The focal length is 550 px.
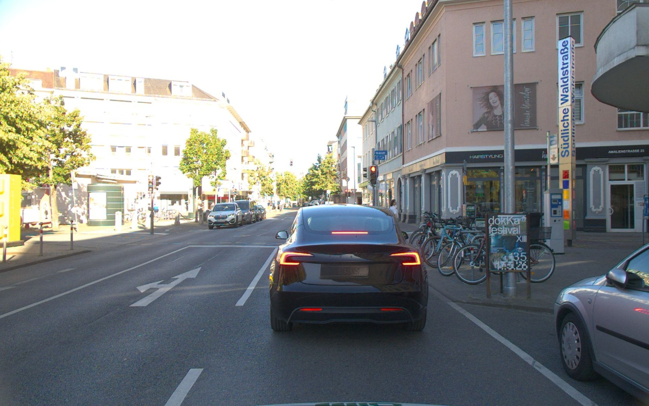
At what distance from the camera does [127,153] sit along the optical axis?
79.5 metres

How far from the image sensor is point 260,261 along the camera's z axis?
14015 millimetres

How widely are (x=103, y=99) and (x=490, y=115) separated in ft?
215

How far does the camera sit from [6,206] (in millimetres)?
19018

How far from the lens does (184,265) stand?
1336cm

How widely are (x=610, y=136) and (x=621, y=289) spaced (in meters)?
23.7

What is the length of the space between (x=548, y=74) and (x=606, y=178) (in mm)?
5323

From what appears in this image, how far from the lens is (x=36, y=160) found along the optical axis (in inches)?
822

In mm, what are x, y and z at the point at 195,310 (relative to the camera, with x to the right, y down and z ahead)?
(-1883, 1479, 7629)

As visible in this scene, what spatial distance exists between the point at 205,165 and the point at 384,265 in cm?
4052

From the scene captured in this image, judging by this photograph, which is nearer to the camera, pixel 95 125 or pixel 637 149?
pixel 637 149

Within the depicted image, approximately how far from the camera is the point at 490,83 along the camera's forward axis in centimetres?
2676

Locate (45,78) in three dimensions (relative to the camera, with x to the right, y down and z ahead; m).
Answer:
(-40.69, -16.50, 78.15)

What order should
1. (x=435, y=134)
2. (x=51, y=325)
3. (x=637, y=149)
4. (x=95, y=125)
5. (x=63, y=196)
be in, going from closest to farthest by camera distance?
(x=51, y=325) → (x=637, y=149) → (x=435, y=134) → (x=63, y=196) → (x=95, y=125)

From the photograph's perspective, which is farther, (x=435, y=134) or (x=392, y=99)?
(x=392, y=99)

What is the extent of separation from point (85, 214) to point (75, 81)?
4259 cm

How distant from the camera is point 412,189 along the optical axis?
37.4 metres

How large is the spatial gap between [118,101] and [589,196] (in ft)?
229

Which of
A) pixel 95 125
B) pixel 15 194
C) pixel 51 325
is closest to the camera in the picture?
pixel 51 325

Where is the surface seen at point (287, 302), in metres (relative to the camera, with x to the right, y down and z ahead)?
(-0.44, 1.02, 5.66)

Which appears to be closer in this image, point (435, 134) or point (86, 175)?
point (435, 134)

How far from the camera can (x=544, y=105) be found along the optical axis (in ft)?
85.3

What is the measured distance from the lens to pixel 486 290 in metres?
9.20
